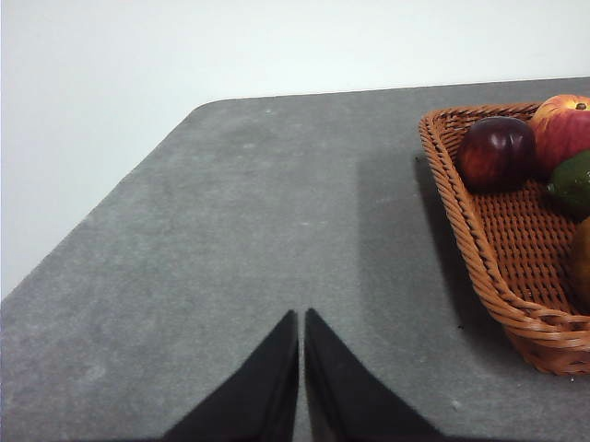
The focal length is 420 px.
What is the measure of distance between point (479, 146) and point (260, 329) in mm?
230

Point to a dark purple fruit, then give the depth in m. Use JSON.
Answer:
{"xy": [497, 153], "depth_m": 0.339}

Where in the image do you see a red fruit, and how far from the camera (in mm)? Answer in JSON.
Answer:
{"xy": [562, 129], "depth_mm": 337}

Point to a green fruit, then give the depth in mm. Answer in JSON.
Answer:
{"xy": [573, 180], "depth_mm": 306}

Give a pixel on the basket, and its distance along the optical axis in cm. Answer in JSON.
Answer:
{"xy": [502, 239], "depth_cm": 31.5}

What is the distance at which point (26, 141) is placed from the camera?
0.789 m

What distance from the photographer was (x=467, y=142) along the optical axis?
14.10 inches

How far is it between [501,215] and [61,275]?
0.364 metres

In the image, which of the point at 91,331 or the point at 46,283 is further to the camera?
the point at 46,283

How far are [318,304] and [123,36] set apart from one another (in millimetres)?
629

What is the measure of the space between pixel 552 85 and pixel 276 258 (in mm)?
550

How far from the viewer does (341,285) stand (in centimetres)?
30.5

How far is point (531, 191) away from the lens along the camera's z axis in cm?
36.5

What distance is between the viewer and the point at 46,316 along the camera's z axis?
1.009 ft

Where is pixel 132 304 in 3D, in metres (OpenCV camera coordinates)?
(-0.125, 0.061, 0.309)

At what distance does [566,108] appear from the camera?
0.343 m

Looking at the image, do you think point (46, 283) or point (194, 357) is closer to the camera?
point (194, 357)

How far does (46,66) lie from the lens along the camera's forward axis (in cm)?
73.1

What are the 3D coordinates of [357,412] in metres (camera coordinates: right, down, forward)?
(0.010, 0.033, 0.073)

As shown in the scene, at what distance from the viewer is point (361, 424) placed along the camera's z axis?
0.069 meters

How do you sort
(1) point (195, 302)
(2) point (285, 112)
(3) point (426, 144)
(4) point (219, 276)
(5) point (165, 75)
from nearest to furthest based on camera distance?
(1) point (195, 302), (4) point (219, 276), (3) point (426, 144), (2) point (285, 112), (5) point (165, 75)
